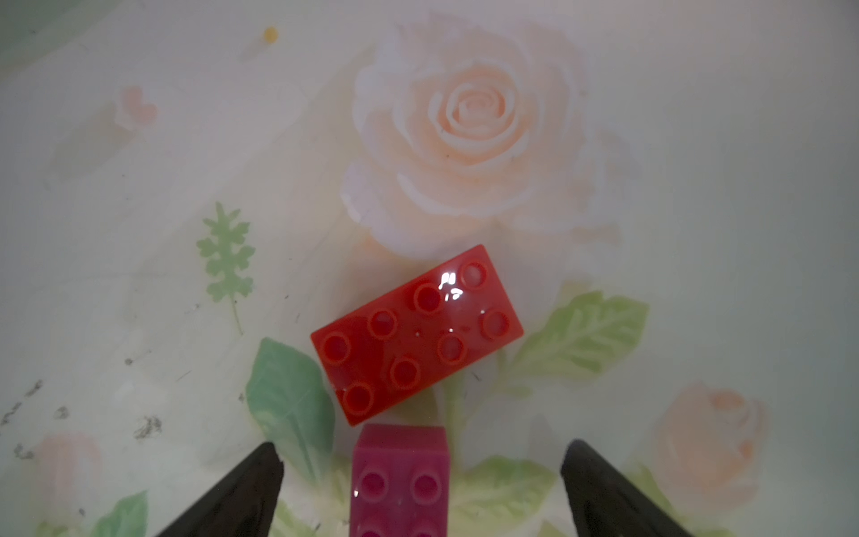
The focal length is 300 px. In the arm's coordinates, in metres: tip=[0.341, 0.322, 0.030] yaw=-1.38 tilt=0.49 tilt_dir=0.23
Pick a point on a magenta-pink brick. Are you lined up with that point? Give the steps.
Magenta-pink brick: pixel (401, 457)
Spot straight below the gripper: (423, 452)
Offset right in the image ≈ -0.006 m
Offset up in the image ≈ 0.003 m
Image right, in the arm's axes = (cos(yaw), sin(yaw)) = (cos(-1.38), sin(-1.38)) = (0.190, -0.982)
Image up, in the arm's axes = (-sin(yaw), cos(yaw)) = (0.982, 0.190)
Move = offset right × image right + offset up × image up = -0.006 × (0.190, -0.982) + 0.003 × (0.982, 0.190) = (0.002, 0.006) m
New position = tip + move = (0.341, 0.322) + (0.002, 0.006) = (0.343, 0.328) m
Distance to move = √(0.002² + 0.006²) = 0.006 m
Lined up (within 0.02 m)? 0.006 < 0.02, so yes
